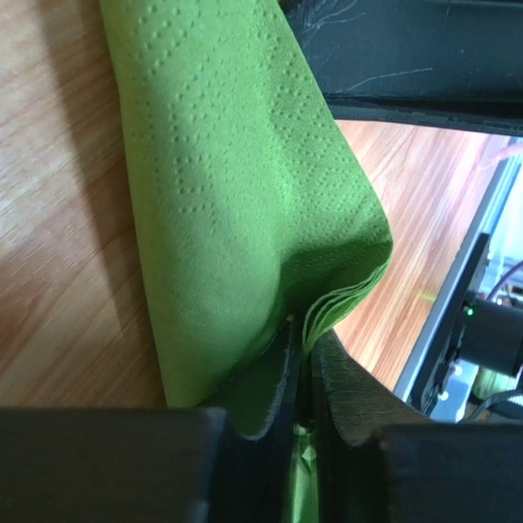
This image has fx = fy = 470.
Q: distance left right from fingers to the green napkin @ x=263, y=234?
A: Left 0.8 cm.
